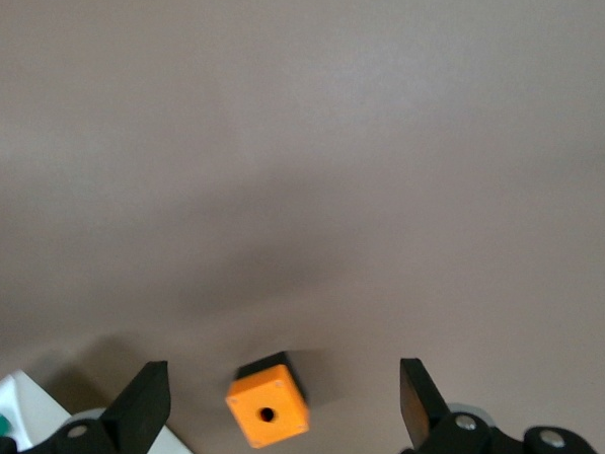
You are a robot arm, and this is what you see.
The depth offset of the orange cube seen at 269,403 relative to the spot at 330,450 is -8.9cm.
